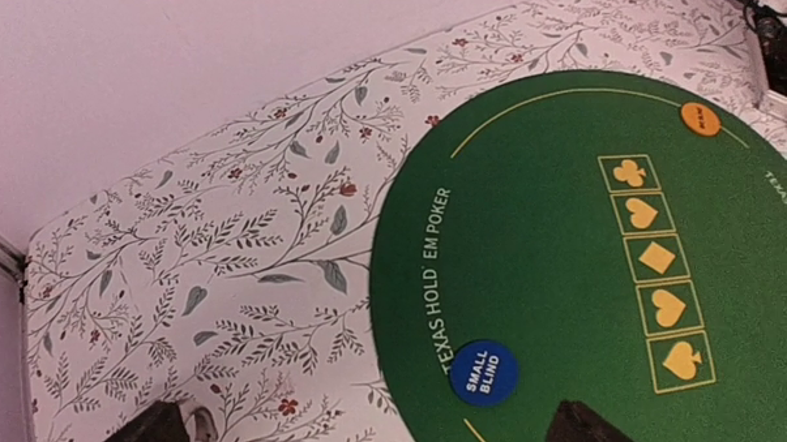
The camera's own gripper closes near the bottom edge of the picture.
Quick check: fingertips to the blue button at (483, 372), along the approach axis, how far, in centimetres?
15.2 centimetres
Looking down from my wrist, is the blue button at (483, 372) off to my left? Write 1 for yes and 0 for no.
0
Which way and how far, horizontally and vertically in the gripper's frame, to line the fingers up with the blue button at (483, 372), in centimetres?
8.2 centimetres to the right, 14.4 centimetres down
